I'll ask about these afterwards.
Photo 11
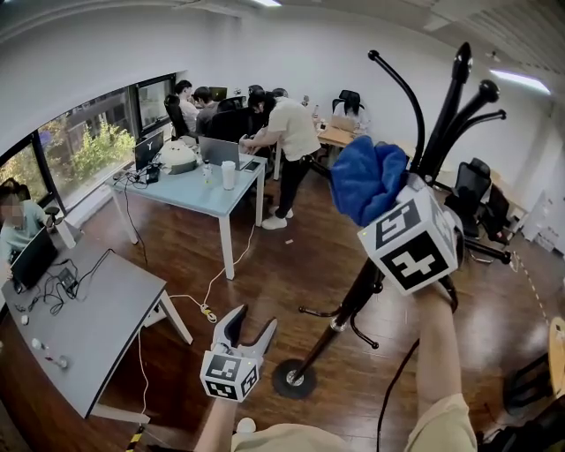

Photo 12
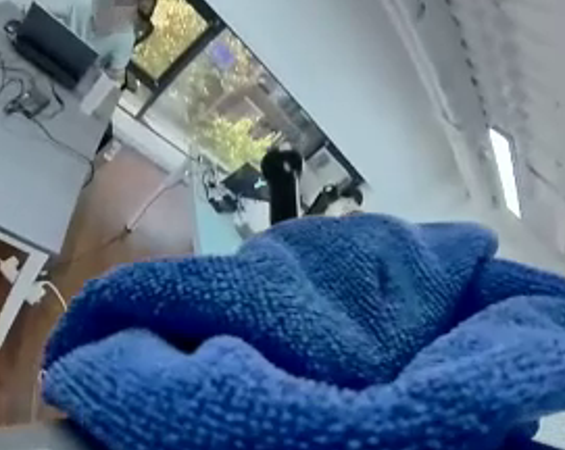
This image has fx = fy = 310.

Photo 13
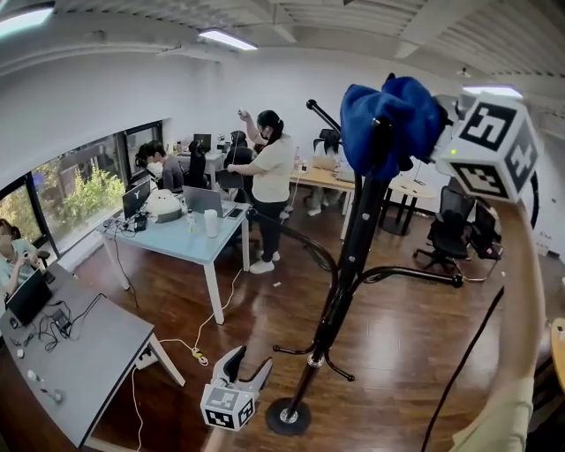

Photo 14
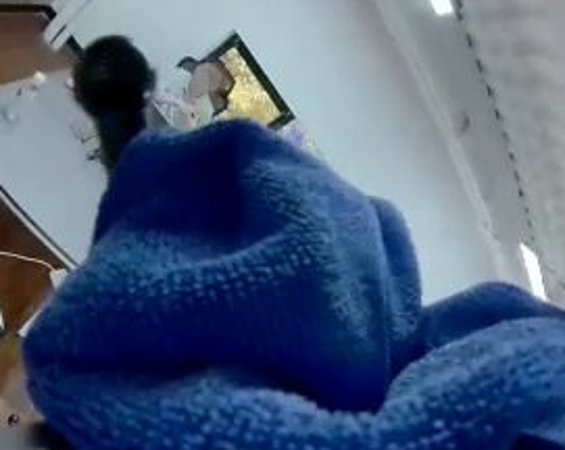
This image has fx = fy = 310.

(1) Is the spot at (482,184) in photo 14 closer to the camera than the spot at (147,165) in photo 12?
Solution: yes
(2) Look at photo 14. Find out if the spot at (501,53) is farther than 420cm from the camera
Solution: no
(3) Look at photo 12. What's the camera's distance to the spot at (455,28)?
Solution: approx. 234cm
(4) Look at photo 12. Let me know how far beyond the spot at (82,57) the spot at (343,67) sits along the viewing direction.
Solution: approx. 155cm
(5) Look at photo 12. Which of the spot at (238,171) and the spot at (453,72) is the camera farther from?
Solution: the spot at (453,72)
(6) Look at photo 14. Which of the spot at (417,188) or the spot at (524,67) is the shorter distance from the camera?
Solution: the spot at (524,67)
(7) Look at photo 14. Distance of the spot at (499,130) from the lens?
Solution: approx. 245cm
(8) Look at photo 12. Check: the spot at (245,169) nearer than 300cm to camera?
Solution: yes
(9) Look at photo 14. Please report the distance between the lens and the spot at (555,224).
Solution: approx. 228cm
